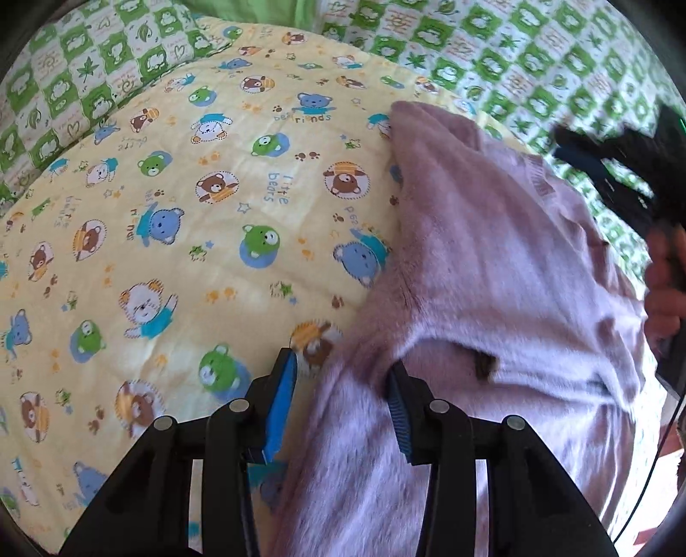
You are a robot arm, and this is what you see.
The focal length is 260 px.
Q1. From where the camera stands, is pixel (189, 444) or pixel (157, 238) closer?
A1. The closer one is pixel (189, 444).

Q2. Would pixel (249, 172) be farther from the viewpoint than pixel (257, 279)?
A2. Yes

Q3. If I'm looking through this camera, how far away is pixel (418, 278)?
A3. 0.128m from the camera.

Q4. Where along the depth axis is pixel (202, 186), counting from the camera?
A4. 0.155m, roughly.

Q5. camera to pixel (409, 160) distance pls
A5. About 0.166m.

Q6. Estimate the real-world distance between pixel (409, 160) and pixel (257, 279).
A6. It's about 0.130m.

